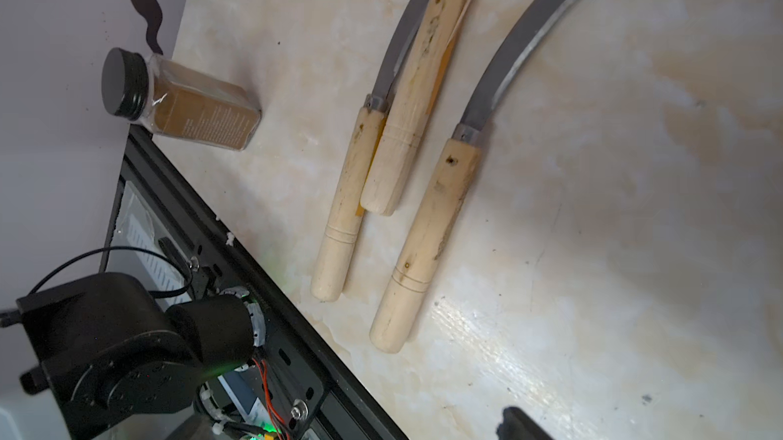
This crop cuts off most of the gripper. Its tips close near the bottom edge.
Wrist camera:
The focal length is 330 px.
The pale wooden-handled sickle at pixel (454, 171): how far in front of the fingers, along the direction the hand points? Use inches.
4.7

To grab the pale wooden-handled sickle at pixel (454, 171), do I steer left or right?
right

